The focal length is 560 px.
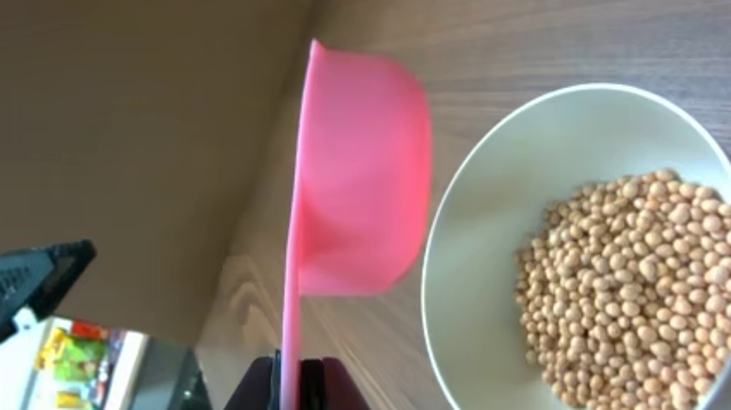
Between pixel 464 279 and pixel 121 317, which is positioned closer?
pixel 464 279

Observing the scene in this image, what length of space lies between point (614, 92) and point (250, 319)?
0.69 m

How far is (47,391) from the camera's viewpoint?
86.41 inches

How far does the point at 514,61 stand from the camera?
1.537 ft

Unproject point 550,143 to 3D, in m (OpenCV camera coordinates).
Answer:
(0.094, -0.032, 0.300)

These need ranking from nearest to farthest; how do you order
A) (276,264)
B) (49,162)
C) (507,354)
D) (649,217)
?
1. (649,217)
2. (507,354)
3. (276,264)
4. (49,162)

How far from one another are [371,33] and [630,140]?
496 millimetres

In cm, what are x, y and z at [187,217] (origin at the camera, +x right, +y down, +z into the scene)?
(-32.1, 2.3, 97.7)

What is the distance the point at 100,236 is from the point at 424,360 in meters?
0.68

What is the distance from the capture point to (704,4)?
1.112 ft

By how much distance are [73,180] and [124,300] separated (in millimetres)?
241

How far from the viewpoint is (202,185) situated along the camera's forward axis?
3.192 ft

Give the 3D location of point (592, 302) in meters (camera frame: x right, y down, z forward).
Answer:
(0.110, 0.048, 0.291)

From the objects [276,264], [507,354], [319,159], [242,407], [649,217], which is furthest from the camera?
[276,264]

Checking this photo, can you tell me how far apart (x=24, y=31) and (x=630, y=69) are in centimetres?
83.7

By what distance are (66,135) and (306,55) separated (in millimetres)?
416

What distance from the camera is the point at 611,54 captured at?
38.7 centimetres

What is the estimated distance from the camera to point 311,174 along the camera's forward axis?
0.13 meters

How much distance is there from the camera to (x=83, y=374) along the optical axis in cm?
218.5

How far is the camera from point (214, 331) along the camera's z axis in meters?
0.97

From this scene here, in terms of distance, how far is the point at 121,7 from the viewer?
2.772ft

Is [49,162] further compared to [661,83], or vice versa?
[49,162]
